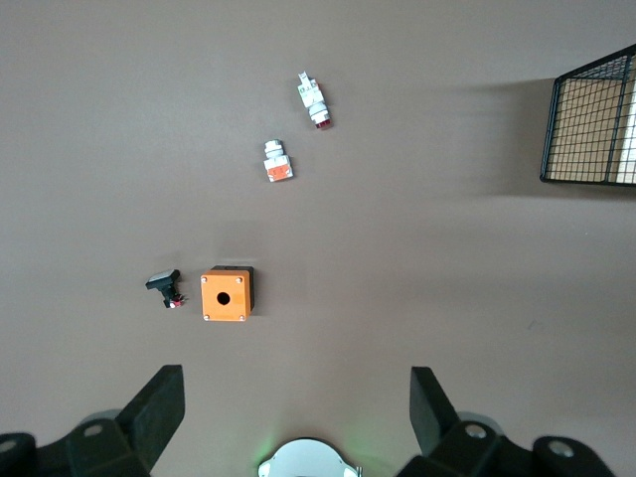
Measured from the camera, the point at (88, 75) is 62.2 centimetres away.
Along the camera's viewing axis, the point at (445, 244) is 64.1 centimetres out.
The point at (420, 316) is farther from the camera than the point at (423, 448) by 54.0 centimetres.
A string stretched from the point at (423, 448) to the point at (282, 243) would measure 54.4 centimetres.
